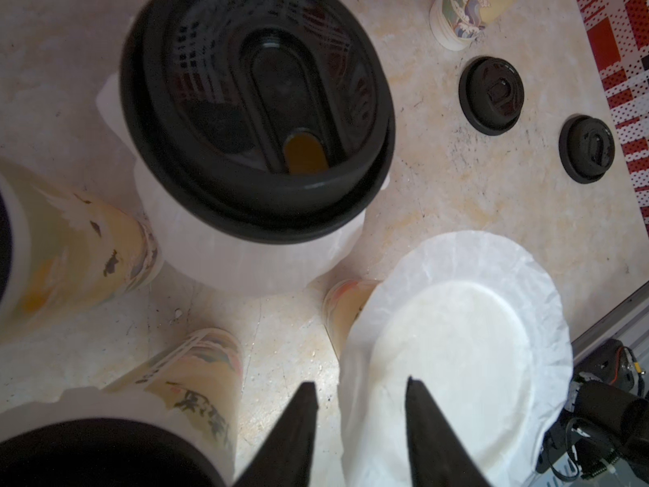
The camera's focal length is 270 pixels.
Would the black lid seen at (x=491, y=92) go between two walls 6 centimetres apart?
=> no
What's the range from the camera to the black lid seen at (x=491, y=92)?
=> 32.7 centimetres
